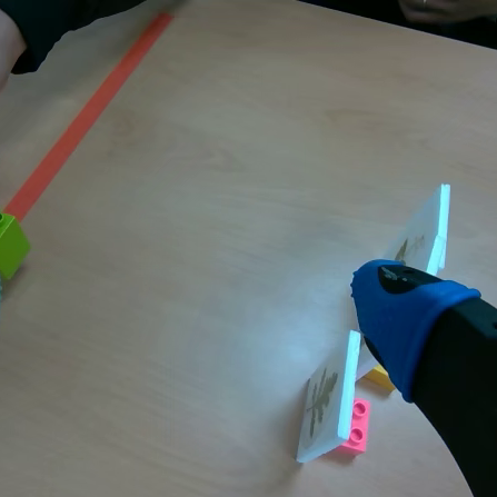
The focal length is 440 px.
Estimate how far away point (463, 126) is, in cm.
44.3
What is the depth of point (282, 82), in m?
0.47
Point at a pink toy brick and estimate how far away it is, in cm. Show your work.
Location: (355, 447)
Edge pixels: (349, 454), (368, 401)
Span in pixels = √((368 − 349)² + (454 − 401)²) = 56 px
Real span ≈ 3.6 cm
Depth = focal length × real span ÷ span in pixels = 440 × 3.6 ÷ 56 = 28.3 cm
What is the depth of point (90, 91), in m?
0.45
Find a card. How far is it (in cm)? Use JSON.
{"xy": [333, 384], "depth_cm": 23.2}
